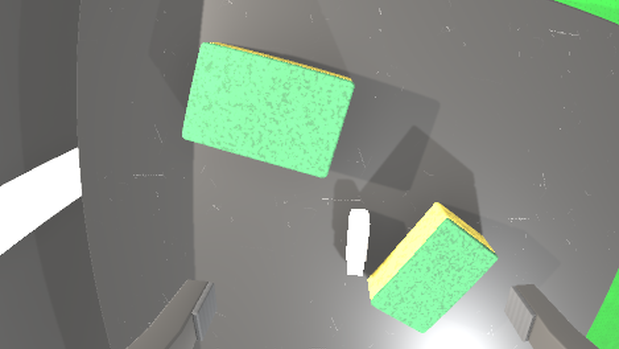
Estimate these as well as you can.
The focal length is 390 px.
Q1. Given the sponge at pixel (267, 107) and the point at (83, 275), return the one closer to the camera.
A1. sponge at pixel (267, 107)

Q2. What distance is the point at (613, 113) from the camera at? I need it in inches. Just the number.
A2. 10.5

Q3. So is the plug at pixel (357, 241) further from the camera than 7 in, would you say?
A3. yes

